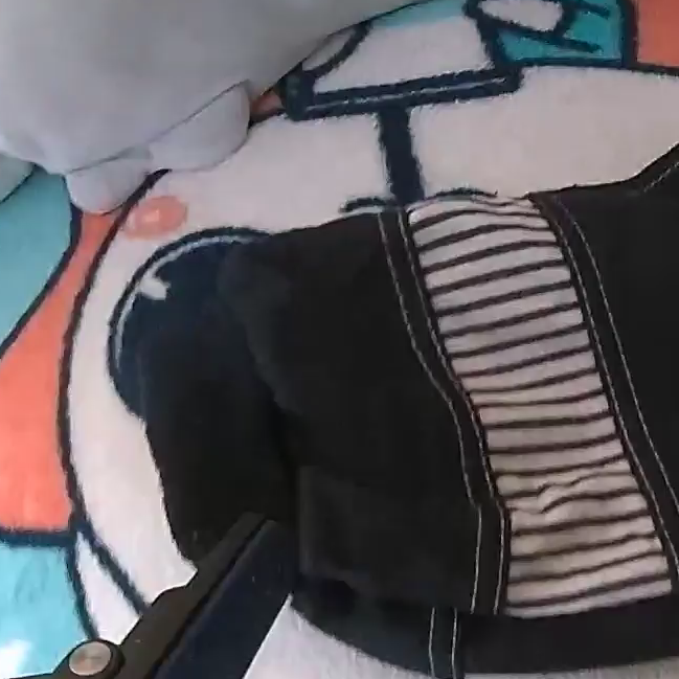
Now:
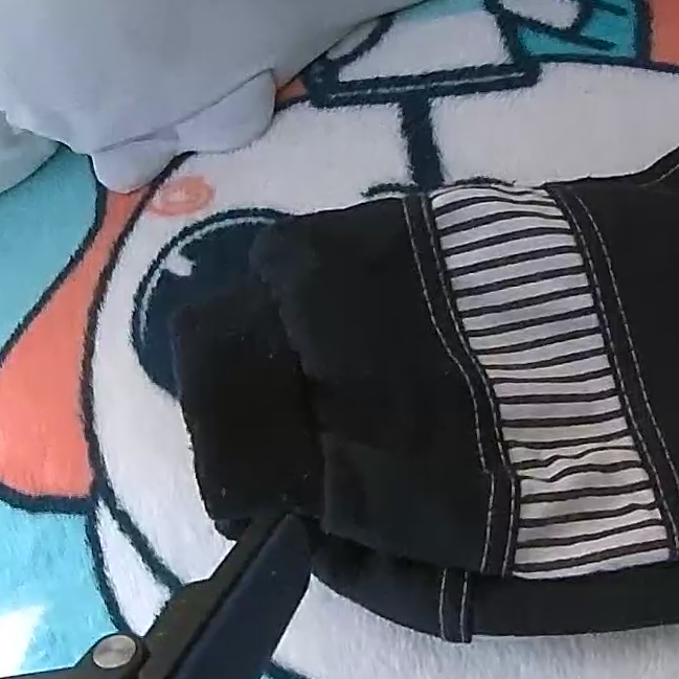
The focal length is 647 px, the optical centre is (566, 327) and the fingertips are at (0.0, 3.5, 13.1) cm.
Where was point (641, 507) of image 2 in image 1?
[640, 537]
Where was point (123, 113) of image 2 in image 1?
[94, 133]
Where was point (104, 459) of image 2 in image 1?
[82, 492]
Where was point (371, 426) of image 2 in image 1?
[350, 459]
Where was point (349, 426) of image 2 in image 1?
[327, 460]
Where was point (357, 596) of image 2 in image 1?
[344, 636]
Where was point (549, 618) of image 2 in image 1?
[546, 656]
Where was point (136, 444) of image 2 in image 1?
[114, 477]
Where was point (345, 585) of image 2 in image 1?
[331, 624]
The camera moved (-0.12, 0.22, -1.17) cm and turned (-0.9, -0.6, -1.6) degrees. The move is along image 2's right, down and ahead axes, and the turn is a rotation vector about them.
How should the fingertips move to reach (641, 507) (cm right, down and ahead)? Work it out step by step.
In image 1: (640, 537)
Lens distortion: too large to triangulate
Depth: about 17.2 cm
Right of the camera: about 2.1 cm
Down from the camera: about 5.0 cm
From the fingertips = (right, down, depth) - fingertips = (2.1, 5.0, 17.2) - (0.0, 3.5, 13.1) = (2.1, 1.5, 4.1) cm
Would closing now pinch that exact spot? no
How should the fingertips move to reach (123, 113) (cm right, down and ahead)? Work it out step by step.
In image 1: (94, 133)
Lens distortion: too large to triangulate
Depth: about 22.2 cm
Right of the camera: about -19.3 cm
Down from the camera: about -9.3 cm
From the fingertips = (right, down, depth) - fingertips = (-19.3, -9.3, 22.2) - (0.0, 3.5, 13.1) = (-19.3, -12.8, 9.1) cm
Would closing now pinch that exact spot? no
